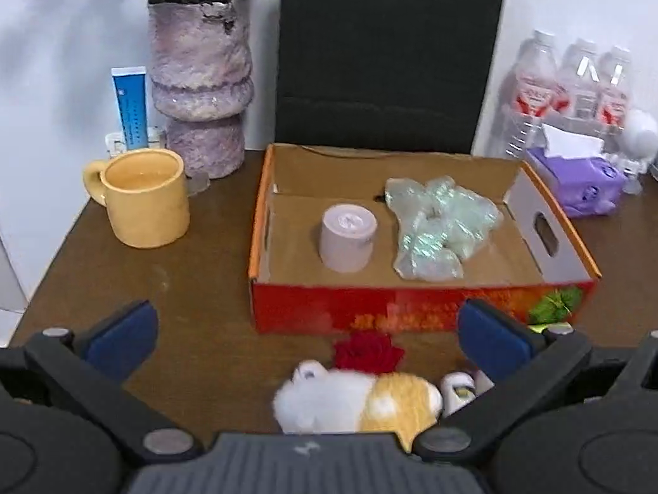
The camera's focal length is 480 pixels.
Seen by the camera, which item is not farther left, the pale pink round canister or the yellow mug?
(a) the yellow mug
(b) the pale pink round canister
Answer: b
Is the yellow mug closer to the image's left edge than to its right edge?
(a) yes
(b) no
Answer: a
